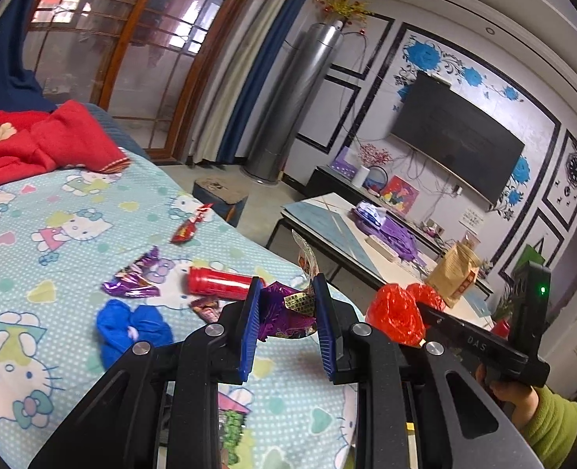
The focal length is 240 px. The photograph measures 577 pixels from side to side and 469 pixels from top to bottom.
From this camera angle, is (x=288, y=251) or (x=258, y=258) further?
(x=288, y=251)

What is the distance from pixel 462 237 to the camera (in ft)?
6.180

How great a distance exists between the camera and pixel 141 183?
0.390 m

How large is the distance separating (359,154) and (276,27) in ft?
4.733

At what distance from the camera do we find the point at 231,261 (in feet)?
1.113

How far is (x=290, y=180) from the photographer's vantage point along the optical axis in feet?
8.754

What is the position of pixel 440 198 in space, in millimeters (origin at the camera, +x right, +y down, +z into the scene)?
(1429, -325, 1932)

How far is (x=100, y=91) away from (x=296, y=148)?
6.623 ft

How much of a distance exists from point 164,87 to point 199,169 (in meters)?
0.819

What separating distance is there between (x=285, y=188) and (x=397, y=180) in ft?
3.855

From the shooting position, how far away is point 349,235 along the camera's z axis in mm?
1029

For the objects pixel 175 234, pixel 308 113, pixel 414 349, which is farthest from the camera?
pixel 308 113

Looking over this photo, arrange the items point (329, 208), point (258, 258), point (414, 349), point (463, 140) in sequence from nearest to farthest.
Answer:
1. point (414, 349)
2. point (258, 258)
3. point (329, 208)
4. point (463, 140)

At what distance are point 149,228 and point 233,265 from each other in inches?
5.32

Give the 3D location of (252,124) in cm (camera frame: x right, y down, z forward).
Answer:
(-36.9, -114.0, 232.5)

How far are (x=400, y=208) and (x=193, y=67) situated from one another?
2.220m

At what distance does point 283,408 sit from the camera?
0.585 feet

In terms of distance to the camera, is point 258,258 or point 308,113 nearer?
point 258,258

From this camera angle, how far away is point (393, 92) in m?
1.920

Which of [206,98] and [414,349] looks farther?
[206,98]

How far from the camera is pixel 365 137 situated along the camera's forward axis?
2.170 metres

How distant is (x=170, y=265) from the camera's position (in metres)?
0.278

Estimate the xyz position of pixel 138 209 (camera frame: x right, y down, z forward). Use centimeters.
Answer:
(-23.7, -3.9, 33.0)
